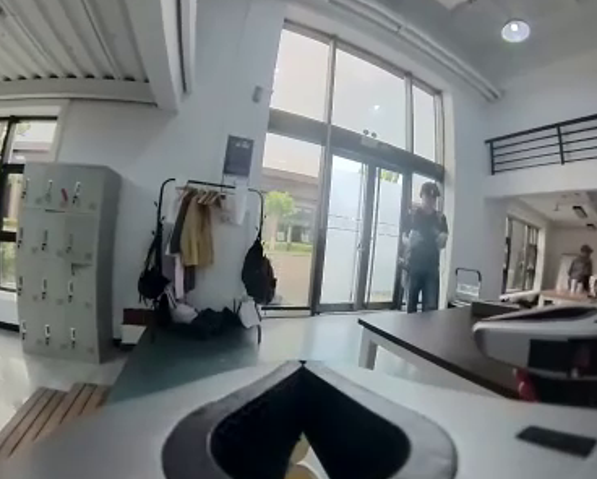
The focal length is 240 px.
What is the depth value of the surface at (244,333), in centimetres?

Approximately 250.6 centimetres.

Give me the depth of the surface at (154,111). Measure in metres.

Approximately 2.339 metres.

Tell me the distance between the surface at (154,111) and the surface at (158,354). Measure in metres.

Approximately 2.508 metres.

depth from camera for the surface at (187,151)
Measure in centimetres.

Approximately 249.4 centimetres.

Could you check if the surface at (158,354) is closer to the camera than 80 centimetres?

No.

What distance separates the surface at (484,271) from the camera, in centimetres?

Approximately 464.8 centimetres.

